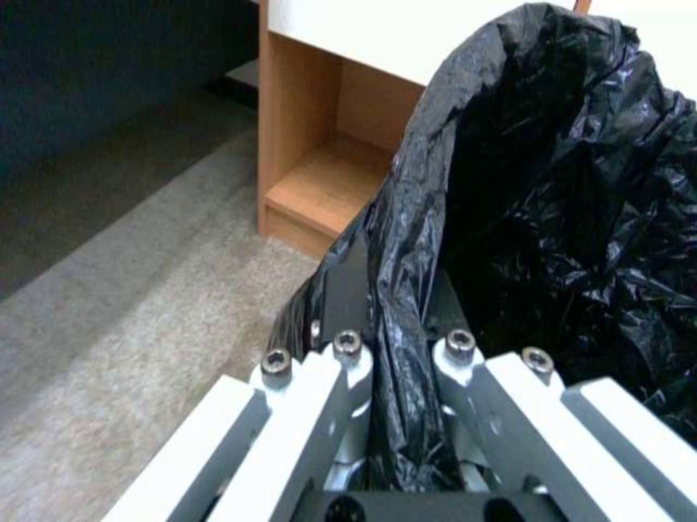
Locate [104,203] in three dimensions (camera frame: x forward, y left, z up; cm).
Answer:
(64.9, 44.3, 8.1)

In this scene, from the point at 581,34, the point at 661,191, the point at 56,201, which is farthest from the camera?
the point at 56,201

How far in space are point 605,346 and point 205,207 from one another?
64.8 cm

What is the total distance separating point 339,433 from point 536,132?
148 mm

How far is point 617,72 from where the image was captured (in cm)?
16.0

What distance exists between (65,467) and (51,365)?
0.118 metres

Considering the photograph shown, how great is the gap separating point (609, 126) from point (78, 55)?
460 millimetres

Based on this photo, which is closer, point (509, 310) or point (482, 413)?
point (482, 413)

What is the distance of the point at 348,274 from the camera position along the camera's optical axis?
11.4 cm

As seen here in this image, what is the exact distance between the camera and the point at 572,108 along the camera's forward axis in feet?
0.550

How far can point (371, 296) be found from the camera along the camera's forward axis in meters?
0.105

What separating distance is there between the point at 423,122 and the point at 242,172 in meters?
0.716

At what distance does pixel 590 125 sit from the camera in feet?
0.555

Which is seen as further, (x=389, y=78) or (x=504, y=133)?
(x=389, y=78)

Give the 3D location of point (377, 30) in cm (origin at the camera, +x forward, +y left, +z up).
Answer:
(42.5, -3.8, 20.9)

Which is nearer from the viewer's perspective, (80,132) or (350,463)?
(350,463)

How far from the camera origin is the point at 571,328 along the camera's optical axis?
0.210m

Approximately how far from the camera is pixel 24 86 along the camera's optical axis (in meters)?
0.327

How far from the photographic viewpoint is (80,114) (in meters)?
0.384

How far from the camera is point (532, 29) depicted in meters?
0.141

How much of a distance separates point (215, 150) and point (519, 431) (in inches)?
33.54

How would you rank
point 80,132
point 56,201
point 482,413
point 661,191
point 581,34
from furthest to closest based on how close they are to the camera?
1. point 56,201
2. point 80,132
3. point 661,191
4. point 581,34
5. point 482,413

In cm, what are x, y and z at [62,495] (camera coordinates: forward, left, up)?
(35.4, 28.4, -17.5)
